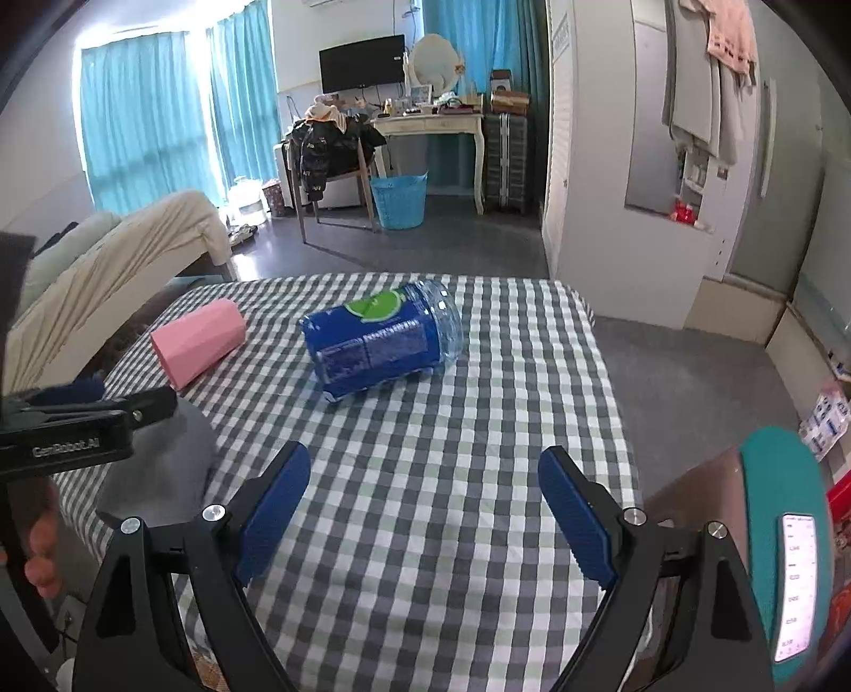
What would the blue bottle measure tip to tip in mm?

107 millimeters.

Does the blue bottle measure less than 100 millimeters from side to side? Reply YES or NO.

YES.

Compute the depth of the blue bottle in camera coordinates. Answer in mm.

221 millimeters.

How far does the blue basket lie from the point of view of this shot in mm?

1767 millimeters.

